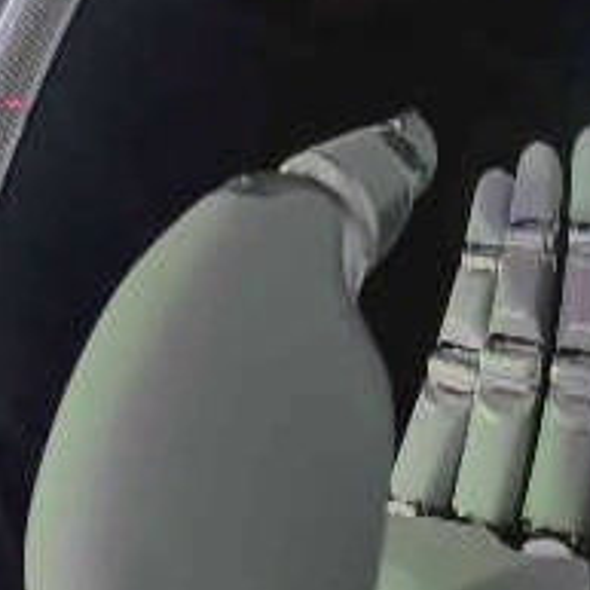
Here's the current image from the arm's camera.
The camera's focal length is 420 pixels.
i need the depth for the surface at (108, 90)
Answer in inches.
Somewhere near 45.1in.
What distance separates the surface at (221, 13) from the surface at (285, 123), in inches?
roughly 14.6in
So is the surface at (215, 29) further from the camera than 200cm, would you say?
nope
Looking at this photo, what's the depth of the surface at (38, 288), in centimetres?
116.5cm or so.
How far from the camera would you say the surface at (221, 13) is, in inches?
That's 39.0in.
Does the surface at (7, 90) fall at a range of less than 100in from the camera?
yep
